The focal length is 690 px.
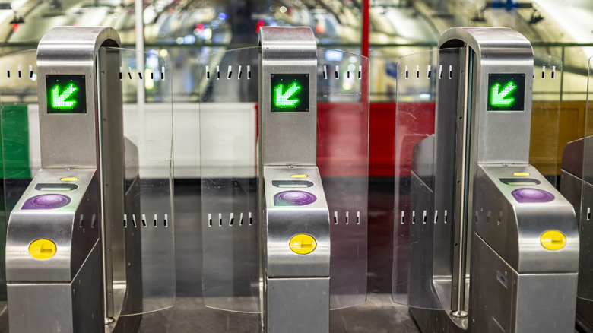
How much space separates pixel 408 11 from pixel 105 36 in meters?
4.78

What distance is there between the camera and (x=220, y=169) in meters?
3.26

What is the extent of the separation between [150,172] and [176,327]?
900 mm

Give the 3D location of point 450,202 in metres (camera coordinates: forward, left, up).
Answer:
(3.39, -0.75, -0.18)

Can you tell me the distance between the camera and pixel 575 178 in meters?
3.91

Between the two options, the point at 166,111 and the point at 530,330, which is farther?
the point at 166,111

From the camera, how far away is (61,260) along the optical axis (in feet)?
8.21

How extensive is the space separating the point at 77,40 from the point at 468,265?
2020 mm

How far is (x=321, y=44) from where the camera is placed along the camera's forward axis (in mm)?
7121

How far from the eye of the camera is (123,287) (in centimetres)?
337

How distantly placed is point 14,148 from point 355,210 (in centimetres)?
166

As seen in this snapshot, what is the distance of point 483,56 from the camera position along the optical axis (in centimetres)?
291

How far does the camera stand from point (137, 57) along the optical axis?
133 inches

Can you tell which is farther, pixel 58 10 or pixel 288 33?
pixel 58 10

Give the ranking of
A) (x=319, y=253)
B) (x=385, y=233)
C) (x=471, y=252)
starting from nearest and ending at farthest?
(x=319, y=253)
(x=471, y=252)
(x=385, y=233)

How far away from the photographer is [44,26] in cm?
694

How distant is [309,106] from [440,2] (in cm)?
474

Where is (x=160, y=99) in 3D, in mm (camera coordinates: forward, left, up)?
(3418, 673, 328)

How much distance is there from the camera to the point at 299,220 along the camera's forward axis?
2.58m

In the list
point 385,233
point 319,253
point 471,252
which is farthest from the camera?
point 385,233

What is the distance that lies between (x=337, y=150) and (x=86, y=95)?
1222 millimetres

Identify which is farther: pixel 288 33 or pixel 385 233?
pixel 385 233

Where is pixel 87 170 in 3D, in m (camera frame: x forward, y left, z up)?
(2.83, 0.85, -0.02)
